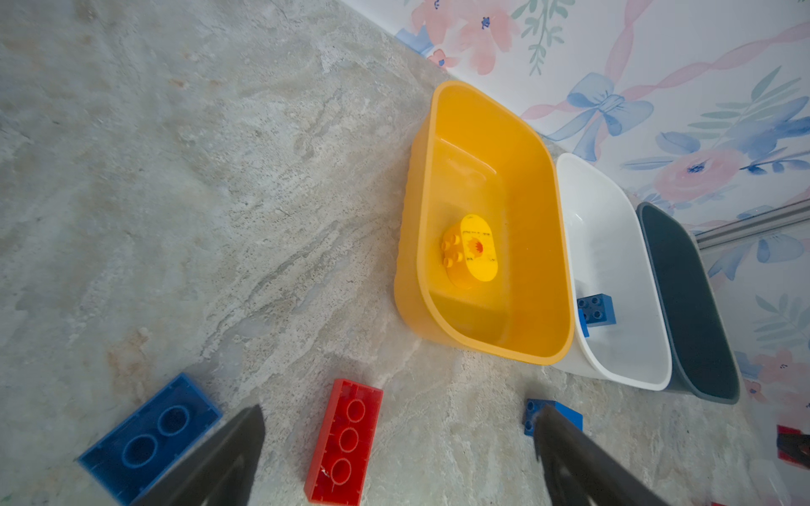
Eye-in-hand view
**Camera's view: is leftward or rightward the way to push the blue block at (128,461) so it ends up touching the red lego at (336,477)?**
rightward

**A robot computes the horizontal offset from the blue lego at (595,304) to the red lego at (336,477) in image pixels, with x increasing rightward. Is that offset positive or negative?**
negative

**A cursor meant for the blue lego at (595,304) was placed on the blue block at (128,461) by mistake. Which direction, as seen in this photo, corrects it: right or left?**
right

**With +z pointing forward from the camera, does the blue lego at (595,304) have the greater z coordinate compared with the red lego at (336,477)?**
yes

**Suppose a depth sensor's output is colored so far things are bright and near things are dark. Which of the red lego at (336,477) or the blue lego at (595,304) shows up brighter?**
the blue lego

